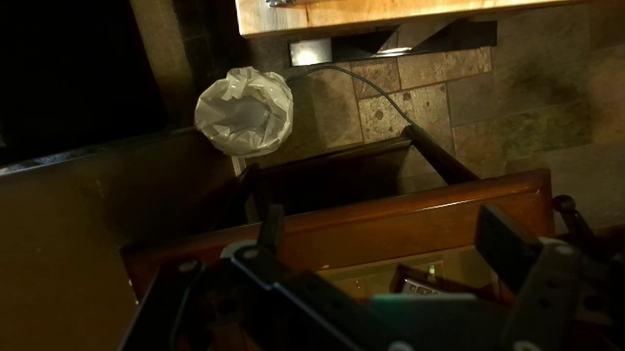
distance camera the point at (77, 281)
52 centimeters
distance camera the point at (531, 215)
51 centimeters
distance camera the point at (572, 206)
125 centimeters
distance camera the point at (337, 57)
114 centimeters
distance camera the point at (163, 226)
73 centimeters
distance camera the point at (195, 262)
11 centimeters
